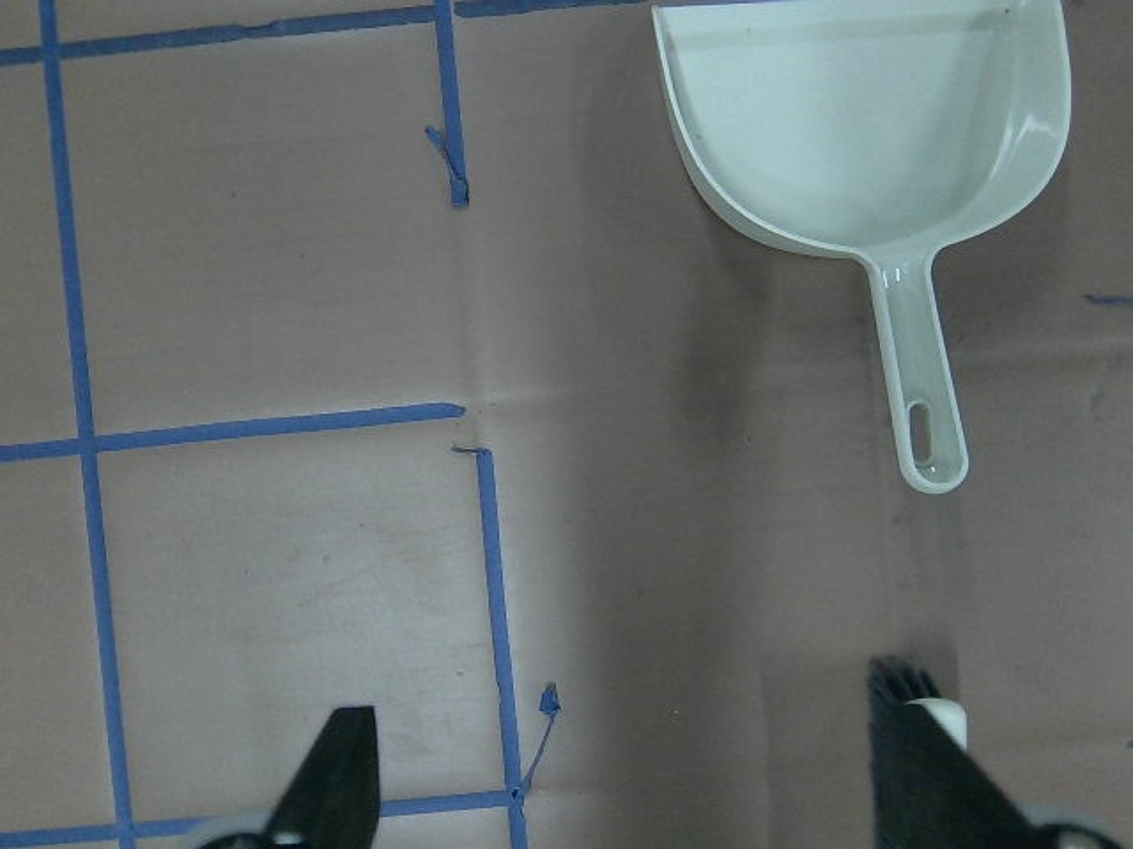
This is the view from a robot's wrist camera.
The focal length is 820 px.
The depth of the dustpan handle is 16.6in.
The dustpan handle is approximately 1.2in in width.
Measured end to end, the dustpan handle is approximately 4.9in.
